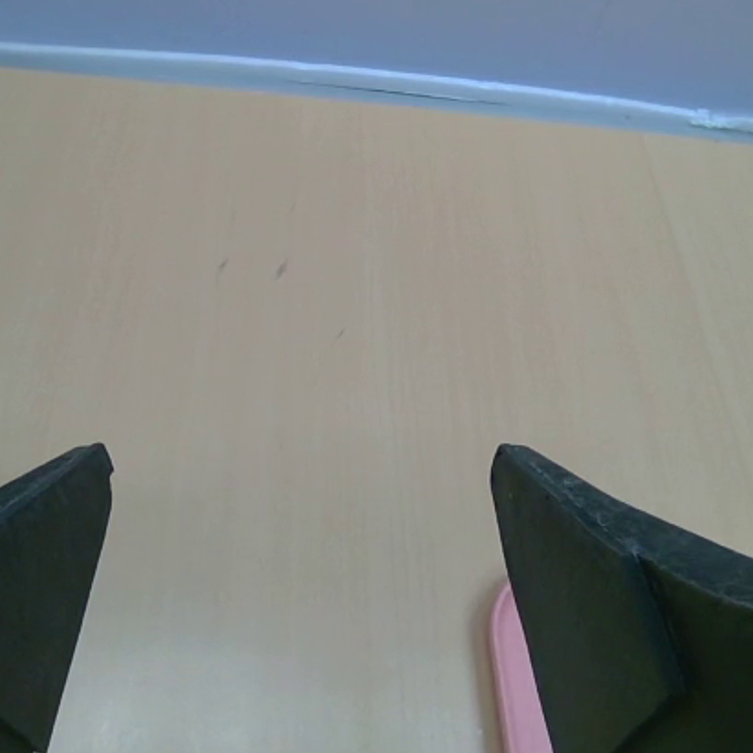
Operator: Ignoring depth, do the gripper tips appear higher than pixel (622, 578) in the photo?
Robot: Yes.
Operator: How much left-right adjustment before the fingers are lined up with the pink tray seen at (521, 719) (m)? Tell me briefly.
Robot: 0.085 m right, approximately.
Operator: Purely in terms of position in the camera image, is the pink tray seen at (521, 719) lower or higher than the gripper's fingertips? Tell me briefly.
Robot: The pink tray seen at (521, 719) is lower in the camera image.
